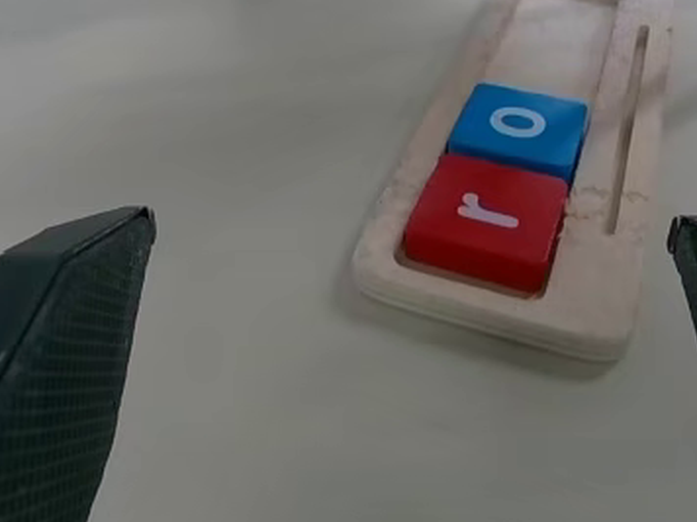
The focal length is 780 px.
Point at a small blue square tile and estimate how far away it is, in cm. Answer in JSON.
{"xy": [513, 128], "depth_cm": 18.4}
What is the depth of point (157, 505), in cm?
11.2
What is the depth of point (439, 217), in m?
0.158
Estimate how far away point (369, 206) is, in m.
0.182
